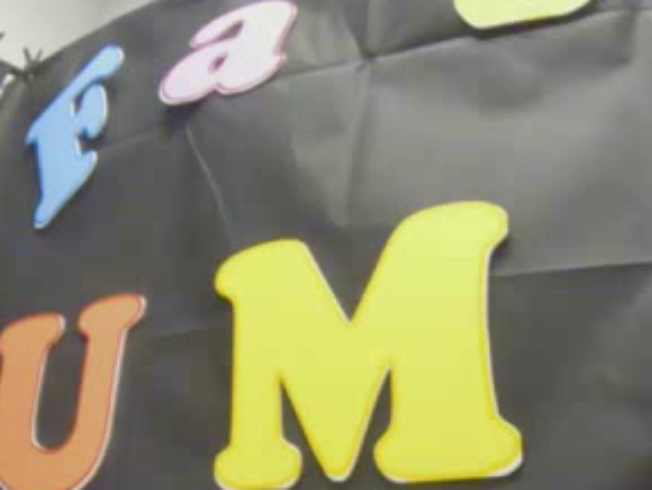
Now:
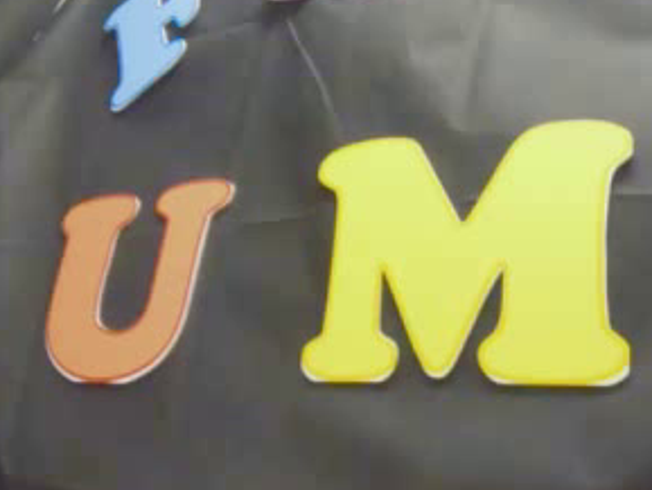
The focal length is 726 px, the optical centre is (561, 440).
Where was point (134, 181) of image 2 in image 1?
[58, 299]
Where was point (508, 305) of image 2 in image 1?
[399, 402]
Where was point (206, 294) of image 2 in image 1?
[126, 409]
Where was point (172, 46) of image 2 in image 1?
[85, 158]
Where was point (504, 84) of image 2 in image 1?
[384, 172]
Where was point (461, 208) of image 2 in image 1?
[347, 307]
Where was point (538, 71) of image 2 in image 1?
[417, 154]
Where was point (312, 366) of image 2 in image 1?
[224, 477]
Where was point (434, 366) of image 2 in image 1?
[335, 470]
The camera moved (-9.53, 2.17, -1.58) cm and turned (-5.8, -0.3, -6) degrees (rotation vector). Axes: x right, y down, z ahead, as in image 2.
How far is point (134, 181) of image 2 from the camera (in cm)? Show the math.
Match in image 1: (58, 299)
Lens distortion: too large to triangulate
Estimated depth ≈ 88.0 cm
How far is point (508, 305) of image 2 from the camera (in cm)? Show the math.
Match in image 1: (399, 402)
Lens distortion: too large to triangulate
Estimated depth ≈ 73.0 cm
